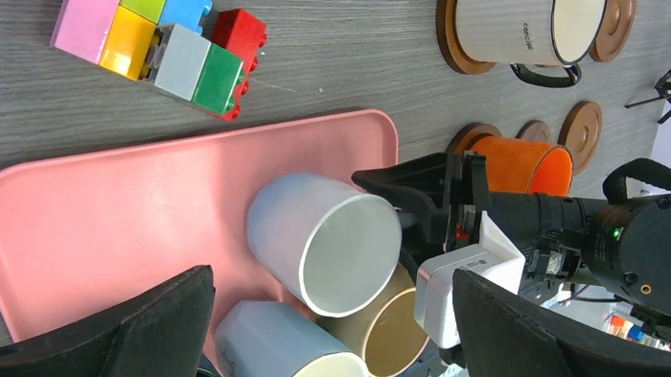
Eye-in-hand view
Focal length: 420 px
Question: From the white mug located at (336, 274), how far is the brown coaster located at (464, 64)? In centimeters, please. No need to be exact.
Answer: approx. 25 centimeters

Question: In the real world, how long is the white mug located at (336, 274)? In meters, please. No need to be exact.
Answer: approx. 0.11 meters

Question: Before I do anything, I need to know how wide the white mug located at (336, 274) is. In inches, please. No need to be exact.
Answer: approx. 3 inches

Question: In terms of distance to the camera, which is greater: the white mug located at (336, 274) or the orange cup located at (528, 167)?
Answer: the orange cup

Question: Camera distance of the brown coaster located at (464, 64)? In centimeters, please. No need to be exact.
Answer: approx. 40 centimeters

